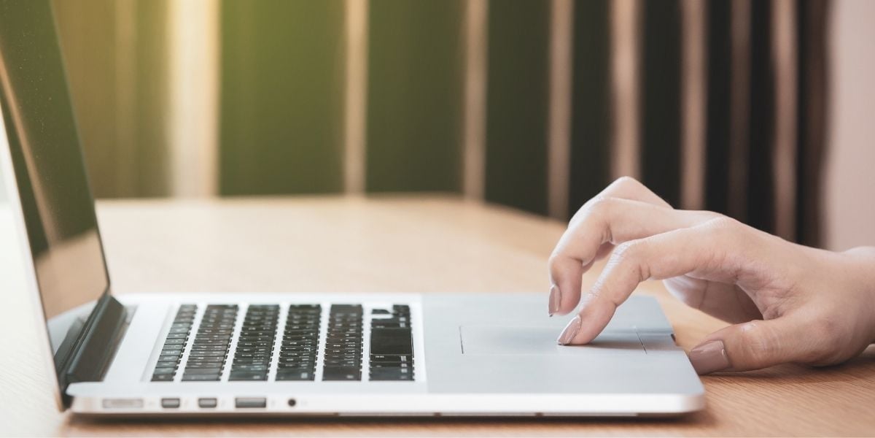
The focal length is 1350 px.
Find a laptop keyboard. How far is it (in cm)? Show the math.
Pixel: (290, 343)
Endpoints: (162, 349), (411, 341)
Span in pixels = sqrt((411 - 162)^2 + (349 - 341)^2) = 249 px
True span ≈ 9.8 cm
Distance from the camera = focal length * true span / span in pixels = 1350 * 9.8 / 249 = 53.1 cm
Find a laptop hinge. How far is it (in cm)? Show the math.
Pixel: (93, 345)
Endpoints: (64, 404), (117, 299)
Span in pixels = sqrt((117 - 64)^2 + (404 - 299)^2) = 118 px
True span ≈ 4.6 cm
Distance from the camera = focal length * true span / span in pixels = 1350 * 4.6 / 118 = 52.6 cm
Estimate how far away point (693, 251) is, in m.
0.531
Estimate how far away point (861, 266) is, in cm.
55.2
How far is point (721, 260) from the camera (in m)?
0.534
